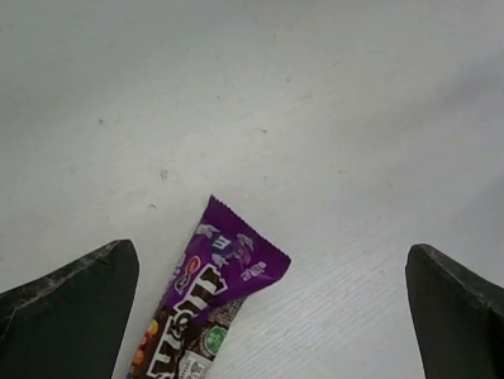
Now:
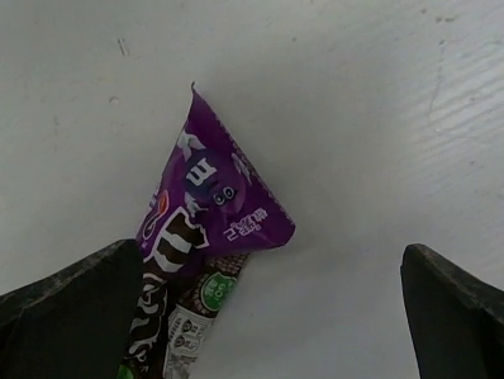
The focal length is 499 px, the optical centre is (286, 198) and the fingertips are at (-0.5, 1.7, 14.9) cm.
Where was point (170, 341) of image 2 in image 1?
out of view
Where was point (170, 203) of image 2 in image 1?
[201, 262]
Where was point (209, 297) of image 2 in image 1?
[210, 344]
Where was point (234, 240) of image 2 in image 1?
[248, 280]
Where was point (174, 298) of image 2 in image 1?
[185, 344]
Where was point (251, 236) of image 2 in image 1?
[257, 277]
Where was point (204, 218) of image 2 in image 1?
[224, 270]
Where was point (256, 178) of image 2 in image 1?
[261, 238]
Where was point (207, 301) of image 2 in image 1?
[209, 346]
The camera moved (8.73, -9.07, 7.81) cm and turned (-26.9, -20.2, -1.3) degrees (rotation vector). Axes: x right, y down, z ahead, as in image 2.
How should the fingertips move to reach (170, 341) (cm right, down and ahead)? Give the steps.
Match in image 1: out of view, so can't triangulate
Depth by eye: about 19.7 cm
Right of the camera = (x - centre x) * depth / focal length = (170 - 286) * 19.7 / 499 = -4.6 cm
Down from the camera = (y - centre y) * depth / focal length = (341 - 198) * 19.7 / 499 = 5.6 cm
From the fingertips = (right, down, depth) - fingertips = (-4.6, 5.6, 19.7) - (-0.5, 1.7, 14.9) = (-4.1, 3.9, 4.8) cm
Between the fingers? no
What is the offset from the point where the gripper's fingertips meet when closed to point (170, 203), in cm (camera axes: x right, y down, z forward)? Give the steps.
Match in image 1: (201, 262)
Lens distortion: small
With the camera's turn undone = (201, 262) rotated by (26.9, 20.2, 1.3) degrees = (384, 18)
Shift in x = 384 - 170 = 214 px
Pixels from centre = 384 - 286 = 98 px
Depth = (focal length * move right - pixels from centre * move ahead) / shift = (499 * 8.73 - 98 * 7.81) / 214 = (4356.27 - 765.38) / 214 = 3590.89 / 214 = 16.8 cm
Right of the camera = (x - centre x) * depth / focal length = (170 - 286) * 16.8 / 499 = -3.9 cm
Down from the camera = (y - centre y) * depth / focal length = (203 - 198) * 16.8 / 499 = 0.2 cm
From the fingertips = (right, down, depth) - fingertips = (-3.9, 0.2, 16.8) - (-0.5, 1.7, 14.9) = (-3.4, -1.5, 1.9) cm
Between the fingers? no
